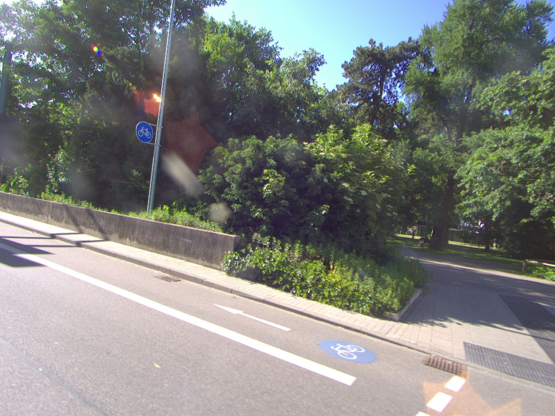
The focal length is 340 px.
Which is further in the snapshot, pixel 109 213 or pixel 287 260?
pixel 109 213

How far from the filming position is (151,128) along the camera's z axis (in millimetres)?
10121

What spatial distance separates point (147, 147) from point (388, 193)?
7869 mm

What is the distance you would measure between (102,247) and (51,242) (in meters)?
1.54

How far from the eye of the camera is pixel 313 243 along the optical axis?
26.3ft

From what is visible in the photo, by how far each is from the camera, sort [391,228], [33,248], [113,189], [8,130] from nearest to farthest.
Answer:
[33,248] → [391,228] → [113,189] → [8,130]

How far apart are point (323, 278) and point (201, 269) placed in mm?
2869

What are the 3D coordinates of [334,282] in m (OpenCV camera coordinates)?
(1.12, 1.42, 6.76)

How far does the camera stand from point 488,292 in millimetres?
10477

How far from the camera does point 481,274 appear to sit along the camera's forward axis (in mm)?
15549

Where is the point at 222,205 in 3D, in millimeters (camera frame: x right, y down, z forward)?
(-1484, -57, 9134)

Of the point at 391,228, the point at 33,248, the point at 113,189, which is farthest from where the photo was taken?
the point at 113,189

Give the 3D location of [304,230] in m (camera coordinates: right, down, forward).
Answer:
(0.70, 0.55, 8.92)

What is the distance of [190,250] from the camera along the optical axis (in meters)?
8.54

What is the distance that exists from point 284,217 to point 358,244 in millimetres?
2131

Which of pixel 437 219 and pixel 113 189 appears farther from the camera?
pixel 437 219

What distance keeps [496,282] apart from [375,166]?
24.7 ft

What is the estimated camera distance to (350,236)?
32.5 ft

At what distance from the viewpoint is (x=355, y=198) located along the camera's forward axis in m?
9.35

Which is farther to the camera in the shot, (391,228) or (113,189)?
(113,189)

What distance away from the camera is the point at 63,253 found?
799 cm

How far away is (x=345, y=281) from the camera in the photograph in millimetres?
6819

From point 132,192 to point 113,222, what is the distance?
5.97 feet
